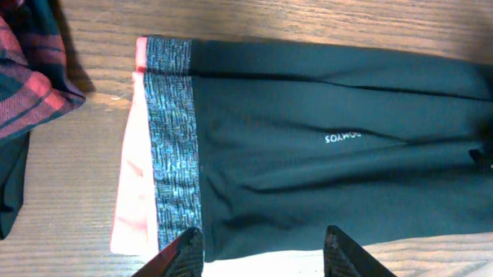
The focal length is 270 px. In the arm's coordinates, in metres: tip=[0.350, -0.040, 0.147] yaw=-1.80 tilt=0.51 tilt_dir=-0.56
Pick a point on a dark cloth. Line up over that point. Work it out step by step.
Dark cloth: at (335, 133)
Where the gripper would land: (226, 187)
Error right in the picture ≈ 0.106 m
Error up in the picture ≈ 0.051 m
Picture right, in the arm's axes = (cos(yaw), sin(yaw)) = (cos(-1.80), sin(-1.80)) = (-0.227, -0.974)
Picture up, in the arm's axes = (-sin(yaw), cos(yaw)) = (0.974, -0.227)
Move = error right × picture right + error up × picture up = 0.106 × (-0.227, -0.974) + 0.051 × (0.974, -0.227) = (0.026, -0.115) m
Goal = tip + move = (0.350, -0.040) + (0.026, -0.115) = (0.376, -0.155) m
Length of the move = √(0.026² + (-0.115)²) = 0.118 m
Lined up to begin with (within 0.02 m)? 0.118 ≥ 0.02, so no
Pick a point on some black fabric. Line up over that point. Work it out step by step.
Black fabric: at (12, 151)
Where the gripper would land: (226, 187)
Error right in the picture ≈ -0.172 m
Error up in the picture ≈ 0.030 m
Picture right, in the arm's axes = (cos(yaw), sin(yaw)) = (cos(-1.80), sin(-1.80)) = (-0.227, -0.974)
Picture up, in the arm's axes = (-sin(yaw), cos(yaw)) = (0.974, -0.227)
Move = error right × picture right + error up × picture up = -0.172 × (-0.227, -0.974) + 0.030 × (0.974, -0.227) = (0.068, 0.161) m
Goal = tip + move = (0.350, -0.040) + (0.068, 0.161) = (0.418, 0.121) m
Length of the move = √(0.068² + 0.161²) = 0.175 m
Lined up to begin with (within 0.02 m)? 0.175 ≥ 0.02, so no
